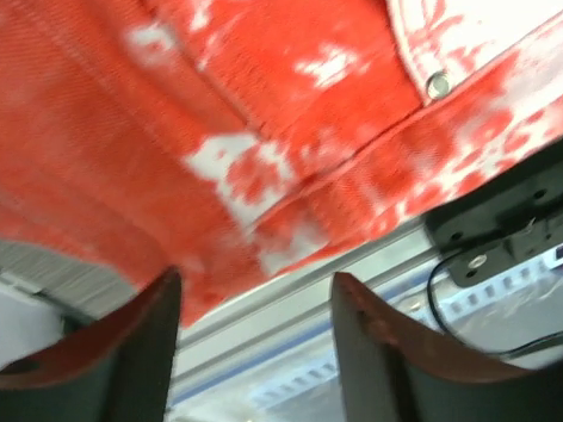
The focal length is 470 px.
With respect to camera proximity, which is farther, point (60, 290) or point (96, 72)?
point (60, 290)

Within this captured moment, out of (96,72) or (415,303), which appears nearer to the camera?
(96,72)

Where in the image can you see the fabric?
(246,95)

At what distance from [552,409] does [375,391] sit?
4.9cm

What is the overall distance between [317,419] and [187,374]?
0.14 meters

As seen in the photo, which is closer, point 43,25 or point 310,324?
point 43,25

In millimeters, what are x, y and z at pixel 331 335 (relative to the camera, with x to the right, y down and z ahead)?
(29, 72, 270)

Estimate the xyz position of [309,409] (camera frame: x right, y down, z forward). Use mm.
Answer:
(21, 147, 343)

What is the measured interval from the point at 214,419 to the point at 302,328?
11.2 centimetres

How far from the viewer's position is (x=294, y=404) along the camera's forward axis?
13.05 inches

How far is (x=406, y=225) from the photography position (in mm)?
217

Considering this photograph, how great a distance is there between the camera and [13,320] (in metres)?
0.23

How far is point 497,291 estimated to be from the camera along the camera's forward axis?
0.923 feet

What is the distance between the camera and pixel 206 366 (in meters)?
0.27

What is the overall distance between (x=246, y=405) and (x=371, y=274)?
0.14 metres

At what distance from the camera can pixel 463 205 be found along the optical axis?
218 mm

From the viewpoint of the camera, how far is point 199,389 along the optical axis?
0.928ft

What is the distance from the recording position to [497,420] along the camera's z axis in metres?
0.05
